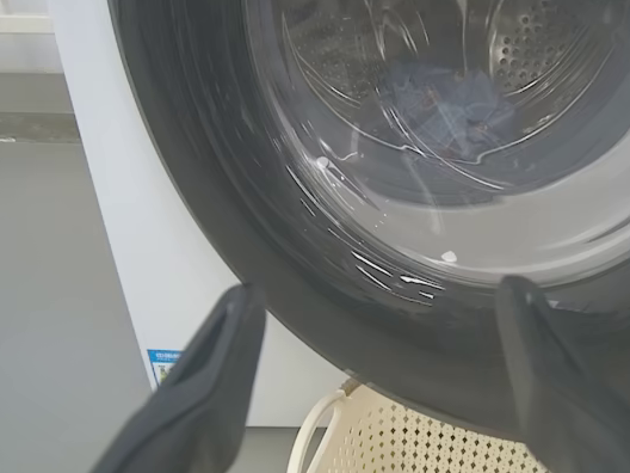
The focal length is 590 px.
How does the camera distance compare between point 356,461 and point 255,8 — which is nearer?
point 255,8

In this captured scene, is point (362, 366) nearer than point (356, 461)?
Yes

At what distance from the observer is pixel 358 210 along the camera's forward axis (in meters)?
0.498

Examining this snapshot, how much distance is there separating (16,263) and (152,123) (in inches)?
25.13

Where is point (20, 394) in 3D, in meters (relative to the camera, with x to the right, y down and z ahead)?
(-0.343, 0.185, 0.746)

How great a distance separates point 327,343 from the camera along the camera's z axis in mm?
446

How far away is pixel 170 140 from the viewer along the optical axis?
1.455 feet

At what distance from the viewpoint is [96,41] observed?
437mm

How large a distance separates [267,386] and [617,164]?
1.305 feet

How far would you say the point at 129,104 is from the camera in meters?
0.462

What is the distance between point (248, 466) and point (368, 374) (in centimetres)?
27.1

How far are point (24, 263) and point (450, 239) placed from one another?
2.385 feet

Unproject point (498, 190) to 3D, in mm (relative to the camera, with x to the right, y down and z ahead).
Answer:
(158, -39, 488)

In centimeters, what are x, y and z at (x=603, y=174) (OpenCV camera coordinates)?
(24.2, -5.0, 46.1)

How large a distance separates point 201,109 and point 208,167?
0.046 metres

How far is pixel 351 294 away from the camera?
47.9 centimetres

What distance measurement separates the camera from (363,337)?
1.455ft

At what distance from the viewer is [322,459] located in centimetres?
51.2

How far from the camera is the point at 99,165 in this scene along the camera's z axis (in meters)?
0.493

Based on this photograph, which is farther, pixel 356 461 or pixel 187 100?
pixel 356 461

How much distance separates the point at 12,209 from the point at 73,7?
2.495 ft
